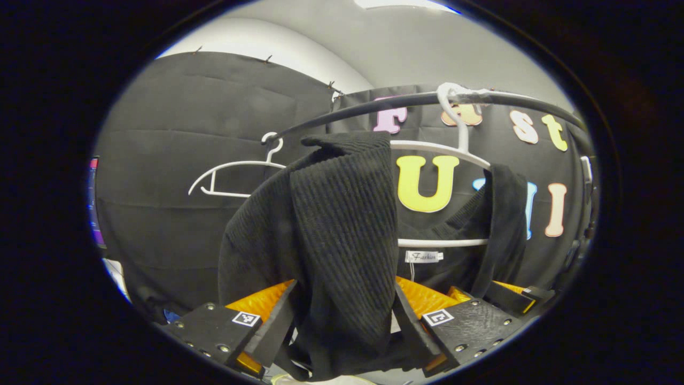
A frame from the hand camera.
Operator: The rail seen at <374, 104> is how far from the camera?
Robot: Approximately 21.0cm.
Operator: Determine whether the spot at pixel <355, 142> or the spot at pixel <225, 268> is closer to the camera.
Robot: Looks like the spot at pixel <355, 142>.
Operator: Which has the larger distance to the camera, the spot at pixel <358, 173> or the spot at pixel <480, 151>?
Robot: It's the spot at pixel <480, 151>.
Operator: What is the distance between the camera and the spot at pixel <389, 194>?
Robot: It's 8.9cm away.
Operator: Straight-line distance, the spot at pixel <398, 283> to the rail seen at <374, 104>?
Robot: Close to 24.6cm.
